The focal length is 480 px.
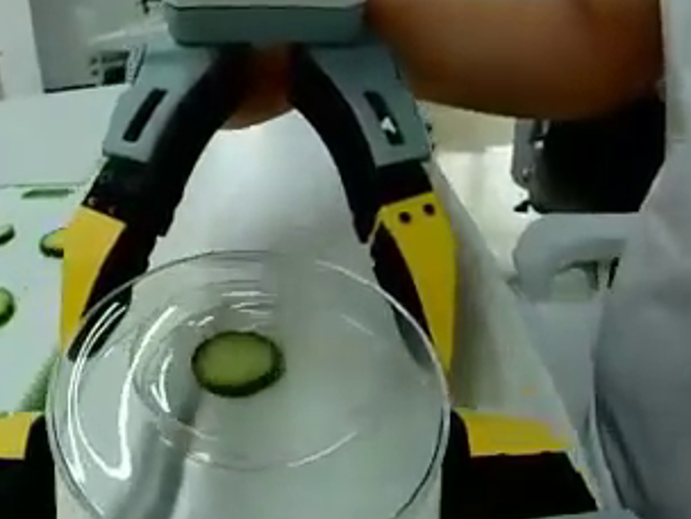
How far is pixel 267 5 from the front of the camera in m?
0.14

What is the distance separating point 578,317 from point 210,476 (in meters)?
0.33

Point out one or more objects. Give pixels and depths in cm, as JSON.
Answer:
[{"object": "cucumber slice", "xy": [235, 363], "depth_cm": 15.8}]

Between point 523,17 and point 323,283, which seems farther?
point 523,17

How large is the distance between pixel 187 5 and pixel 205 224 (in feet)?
0.53

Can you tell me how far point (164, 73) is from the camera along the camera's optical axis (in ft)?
0.51

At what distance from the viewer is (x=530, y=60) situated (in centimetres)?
25.9

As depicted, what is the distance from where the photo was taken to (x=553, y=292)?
17.00 inches

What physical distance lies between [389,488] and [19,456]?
8.3 cm

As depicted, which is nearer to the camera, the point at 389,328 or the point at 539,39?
the point at 389,328

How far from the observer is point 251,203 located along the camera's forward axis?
30.3 centimetres

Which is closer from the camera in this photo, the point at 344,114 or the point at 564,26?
the point at 344,114

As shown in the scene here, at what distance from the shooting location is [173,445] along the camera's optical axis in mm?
122

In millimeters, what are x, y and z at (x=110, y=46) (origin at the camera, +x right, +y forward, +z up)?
(-1058, 1850, 962)

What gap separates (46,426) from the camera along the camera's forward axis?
0.306 ft

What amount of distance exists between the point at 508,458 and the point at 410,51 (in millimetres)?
221

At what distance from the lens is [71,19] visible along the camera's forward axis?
3.75m

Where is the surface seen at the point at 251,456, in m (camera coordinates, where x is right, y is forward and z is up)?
(-0.024, 0.126, -0.056)
